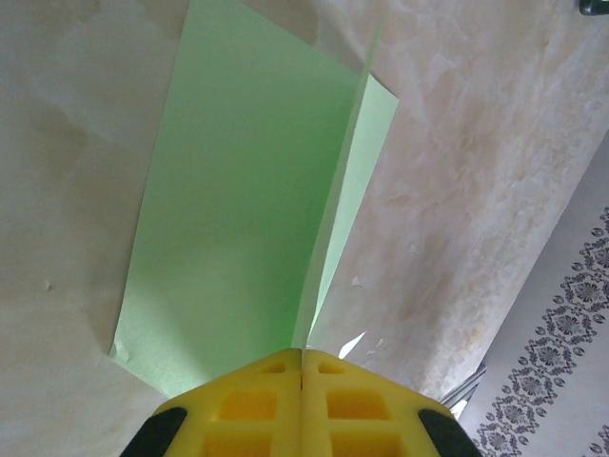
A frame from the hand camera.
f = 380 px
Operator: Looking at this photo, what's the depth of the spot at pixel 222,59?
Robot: I'd say 9.5 cm.
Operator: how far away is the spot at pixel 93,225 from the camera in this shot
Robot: 9.1 cm or so.
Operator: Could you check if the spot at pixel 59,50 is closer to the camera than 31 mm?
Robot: nope
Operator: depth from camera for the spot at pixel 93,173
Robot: 8.5 cm or so.
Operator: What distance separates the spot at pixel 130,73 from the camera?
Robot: Approximately 8.2 cm.
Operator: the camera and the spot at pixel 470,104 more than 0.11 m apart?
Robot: yep
